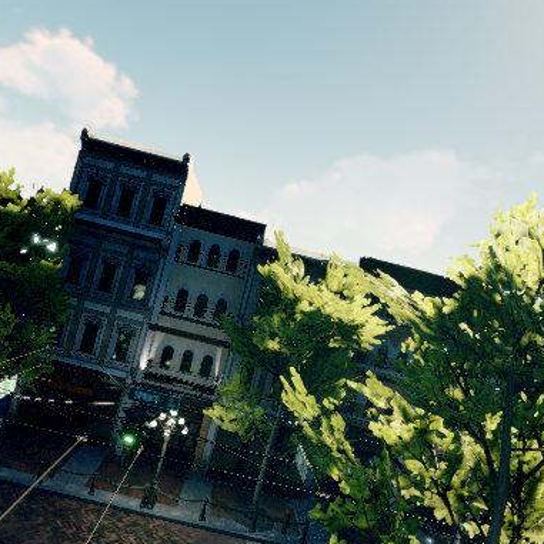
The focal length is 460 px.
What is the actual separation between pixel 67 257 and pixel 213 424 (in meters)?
10.7

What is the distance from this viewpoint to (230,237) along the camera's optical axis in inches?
882

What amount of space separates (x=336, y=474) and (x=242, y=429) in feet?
36.0

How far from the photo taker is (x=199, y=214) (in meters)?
22.2

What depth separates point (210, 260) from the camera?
884 inches

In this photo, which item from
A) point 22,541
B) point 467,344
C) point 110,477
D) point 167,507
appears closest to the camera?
point 467,344

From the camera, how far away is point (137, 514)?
16903mm

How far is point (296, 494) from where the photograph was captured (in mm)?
21365

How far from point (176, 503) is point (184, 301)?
8.28 meters

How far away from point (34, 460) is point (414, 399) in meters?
18.2

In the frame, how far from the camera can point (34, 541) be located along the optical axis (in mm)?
13900

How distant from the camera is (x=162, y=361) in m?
22.1

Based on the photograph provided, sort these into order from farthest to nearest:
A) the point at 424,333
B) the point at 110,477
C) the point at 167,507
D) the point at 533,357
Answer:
1. the point at 110,477
2. the point at 167,507
3. the point at 533,357
4. the point at 424,333

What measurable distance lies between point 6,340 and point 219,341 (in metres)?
9.03

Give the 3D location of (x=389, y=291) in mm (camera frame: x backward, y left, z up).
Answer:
(-6276, -1581, -273)

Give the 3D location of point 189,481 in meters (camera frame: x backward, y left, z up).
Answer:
(-20.36, 3.73, -9.37)

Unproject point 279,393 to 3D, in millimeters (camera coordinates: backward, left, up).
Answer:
(-21460, -297, -5683)

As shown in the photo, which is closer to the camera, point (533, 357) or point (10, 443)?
point (533, 357)

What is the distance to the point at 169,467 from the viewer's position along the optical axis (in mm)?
21320

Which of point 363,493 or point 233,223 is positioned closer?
point 363,493

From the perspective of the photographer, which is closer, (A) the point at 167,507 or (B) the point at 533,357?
(B) the point at 533,357

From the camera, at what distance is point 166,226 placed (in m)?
22.1

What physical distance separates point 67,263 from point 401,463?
746 inches
